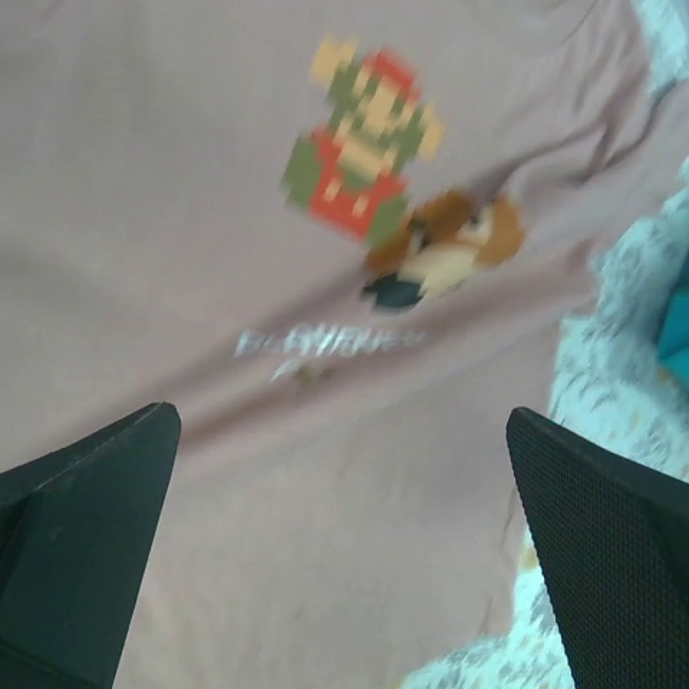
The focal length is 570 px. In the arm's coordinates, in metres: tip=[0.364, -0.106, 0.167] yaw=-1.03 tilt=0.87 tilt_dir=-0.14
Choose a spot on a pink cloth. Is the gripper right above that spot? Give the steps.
Pink cloth: pixel (106, 254)
Going straight down, the gripper lands at: (152, 327)
Error right in the picture ≈ -0.017 m
Error up in the picture ≈ 0.035 m
Picture right, in the arm's axes = (cos(yaw), sin(yaw)) = (cos(-1.03), sin(-1.03)) = (0.515, -0.857)
Picture up, in the arm's axes = (-sin(yaw), cos(yaw)) = (0.857, 0.515)
Move = error right * picture right + error up * picture up = -0.017 * (0.515, -0.857) + 0.035 * (0.857, 0.515) = (0.021, 0.033) m
Goal = tip + move = (0.364, -0.106) + (0.021, 0.033) = (0.385, -0.073) m
Length of the move = sqrt(0.021^2 + 0.033^2) = 0.039 m
Lined up (within 0.02 m)? 0.039 >= 0.02, so no
